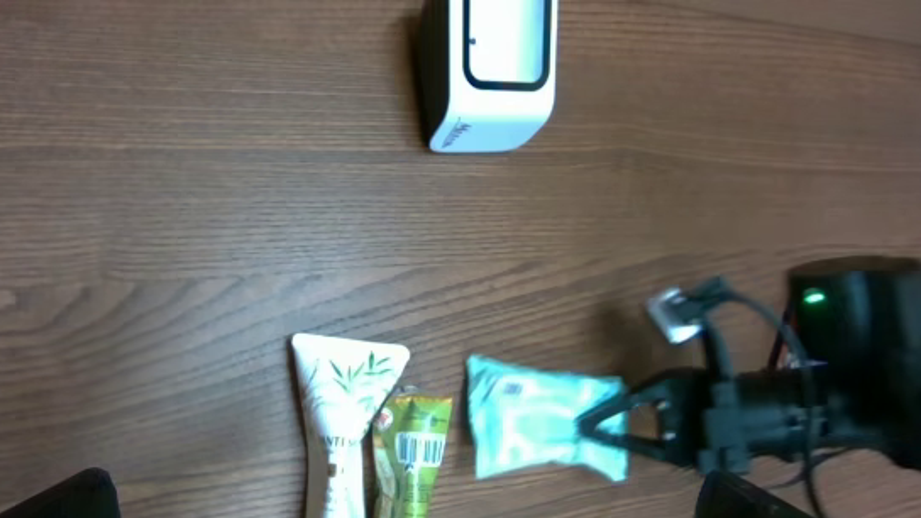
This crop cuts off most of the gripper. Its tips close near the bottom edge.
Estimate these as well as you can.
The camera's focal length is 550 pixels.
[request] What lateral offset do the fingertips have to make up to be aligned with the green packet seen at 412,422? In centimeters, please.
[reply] Right: 1.0 centimeters
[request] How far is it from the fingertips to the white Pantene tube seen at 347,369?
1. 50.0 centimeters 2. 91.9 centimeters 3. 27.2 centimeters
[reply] 3
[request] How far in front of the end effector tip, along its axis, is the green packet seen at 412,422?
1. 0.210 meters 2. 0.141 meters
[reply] 1
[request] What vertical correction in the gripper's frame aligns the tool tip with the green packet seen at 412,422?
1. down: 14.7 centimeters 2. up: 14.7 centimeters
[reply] 1
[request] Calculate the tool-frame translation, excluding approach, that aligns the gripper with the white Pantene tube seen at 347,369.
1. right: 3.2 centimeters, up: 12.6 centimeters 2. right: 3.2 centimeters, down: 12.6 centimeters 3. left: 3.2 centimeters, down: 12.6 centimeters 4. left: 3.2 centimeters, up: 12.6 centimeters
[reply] 3
